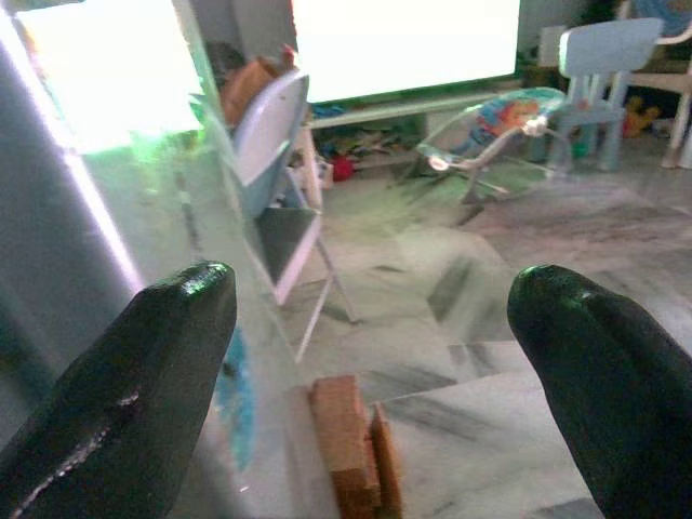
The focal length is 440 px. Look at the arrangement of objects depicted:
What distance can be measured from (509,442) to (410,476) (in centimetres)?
22.0

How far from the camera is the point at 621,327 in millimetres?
70

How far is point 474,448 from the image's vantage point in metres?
0.915

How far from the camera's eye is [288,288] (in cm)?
88.6

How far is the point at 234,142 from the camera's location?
689 millimetres

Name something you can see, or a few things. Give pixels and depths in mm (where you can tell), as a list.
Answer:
- fridge door (131, 249)
- brick (346, 438): 777 mm

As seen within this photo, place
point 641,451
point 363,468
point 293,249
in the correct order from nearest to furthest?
point 641,451
point 363,468
point 293,249

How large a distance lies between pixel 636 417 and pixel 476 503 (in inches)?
35.73

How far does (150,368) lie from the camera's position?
6.4 centimetres

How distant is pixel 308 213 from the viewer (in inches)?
42.36

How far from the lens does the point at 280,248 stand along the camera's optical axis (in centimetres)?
95.0

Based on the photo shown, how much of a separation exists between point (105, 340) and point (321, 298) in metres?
1.043

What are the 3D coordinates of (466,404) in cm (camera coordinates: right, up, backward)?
(26.6, -33.0, -100.3)

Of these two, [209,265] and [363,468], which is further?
[363,468]

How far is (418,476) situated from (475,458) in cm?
12.1

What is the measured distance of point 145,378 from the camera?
0.204ft

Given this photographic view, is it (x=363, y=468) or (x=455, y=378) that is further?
(x=455, y=378)

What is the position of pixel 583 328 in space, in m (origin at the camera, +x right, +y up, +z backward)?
(0.041, -0.012, -0.076)
